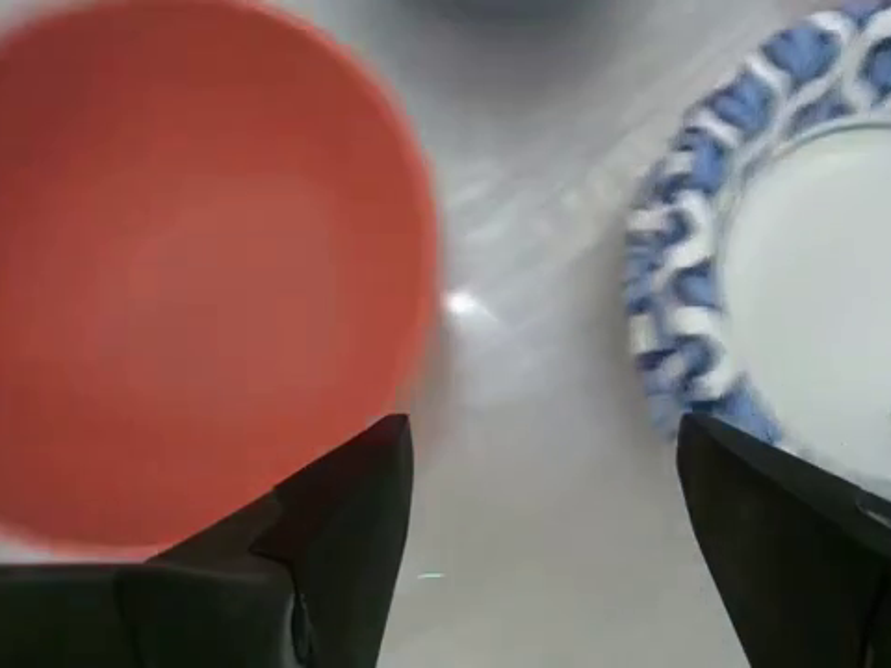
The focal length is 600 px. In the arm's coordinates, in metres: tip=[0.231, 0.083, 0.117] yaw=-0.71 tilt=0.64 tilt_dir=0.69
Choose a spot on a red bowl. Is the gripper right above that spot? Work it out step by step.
Red bowl: pixel (153, 279)
Spot straight below the gripper: (476, 482)
Gap right in the picture ≈ -0.124 m
Gap up in the picture ≈ 0.074 m
Picture right, in the arm's axes = (cos(yaw), sin(yaw)) = (cos(-0.71), sin(-0.71)) = (0.758, -0.652)
Picture up, in the arm's axes = (-sin(yaw), cos(yaw)) = (0.652, 0.758)
Move = gap right · picture right + gap up · picture up = -0.124 · (0.758, -0.652) + 0.074 · (0.652, 0.758) = (-0.046, 0.137) m
New position = tip + move = (0.231, 0.083) + (-0.046, 0.137) = (0.185, 0.220) m
Length of the move = √((-0.046)² + 0.137²) = 0.145 m
Lined up (within 0.02 m)? 0.145 ≥ 0.02, so no
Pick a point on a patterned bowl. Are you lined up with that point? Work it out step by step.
Patterned bowl: pixel (875, 279)
Spot straight below the gripper: (476, 482)
Gap right in the picture ≈ 0.149 m
Gap up in the picture ≈ 0.072 m
Picture right, in the arm's axes = (cos(yaw), sin(yaw)) = (cos(-0.71), sin(-0.71)) = (0.758, -0.652)
Picture up, in the arm's axes = (-sin(yaw), cos(yaw)) = (0.652, 0.758)
Move = gap right · picture right + gap up · picture up = 0.149 · (0.758, -0.652) + 0.072 · (0.652, 0.758) = (0.160, -0.043) m
New position = tip + move = (0.231, 0.083) + (0.160, -0.043) = (0.391, 0.040) m
Length of the move = √(0.160² + (-0.043)²) = 0.166 m
Lined up (within 0.02 m)? 0.166 ≥ 0.02, so no
